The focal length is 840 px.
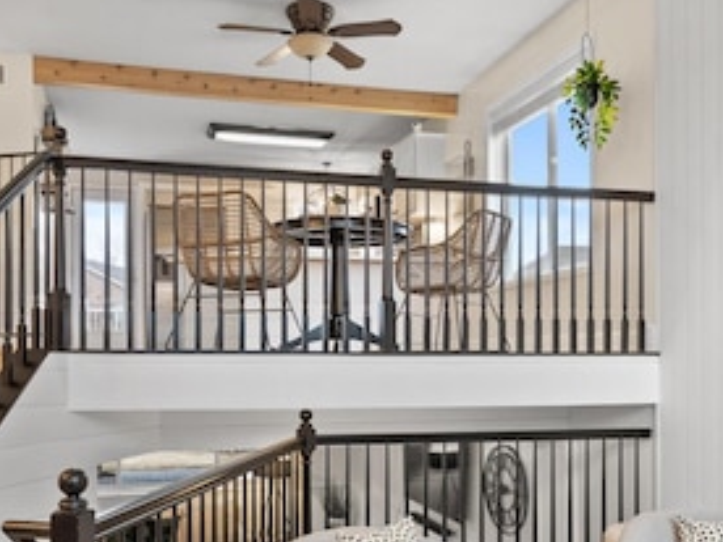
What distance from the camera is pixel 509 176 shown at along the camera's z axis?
747 cm

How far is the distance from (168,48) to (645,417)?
4.63m

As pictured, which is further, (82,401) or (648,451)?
(648,451)

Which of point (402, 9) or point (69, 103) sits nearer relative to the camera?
point (402, 9)

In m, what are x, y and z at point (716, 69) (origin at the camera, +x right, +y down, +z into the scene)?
(1.88, -1.05, 4.67)

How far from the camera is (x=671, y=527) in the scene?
329 centimetres

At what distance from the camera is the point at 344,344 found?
176 inches

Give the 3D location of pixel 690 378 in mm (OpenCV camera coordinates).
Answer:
(1829, 614, 4698)

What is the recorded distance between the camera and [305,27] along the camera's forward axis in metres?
5.89

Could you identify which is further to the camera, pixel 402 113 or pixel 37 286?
pixel 402 113

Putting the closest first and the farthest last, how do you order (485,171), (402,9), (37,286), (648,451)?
(37,286) → (648,451) → (402,9) → (485,171)

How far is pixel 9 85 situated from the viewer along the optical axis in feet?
23.0

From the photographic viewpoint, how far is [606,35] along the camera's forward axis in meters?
5.82

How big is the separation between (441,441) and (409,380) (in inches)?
27.1

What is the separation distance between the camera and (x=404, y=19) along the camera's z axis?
21.2ft

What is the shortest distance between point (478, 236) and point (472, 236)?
0.10ft

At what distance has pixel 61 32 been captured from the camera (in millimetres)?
6634

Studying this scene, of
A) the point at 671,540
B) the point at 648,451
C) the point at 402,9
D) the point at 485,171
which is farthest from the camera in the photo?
the point at 485,171

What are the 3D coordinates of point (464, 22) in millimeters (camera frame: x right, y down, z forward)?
(761, -1823, 6534)

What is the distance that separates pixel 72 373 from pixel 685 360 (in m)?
3.33

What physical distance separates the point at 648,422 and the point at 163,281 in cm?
423

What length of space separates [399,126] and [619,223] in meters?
4.14

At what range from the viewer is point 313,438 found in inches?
158
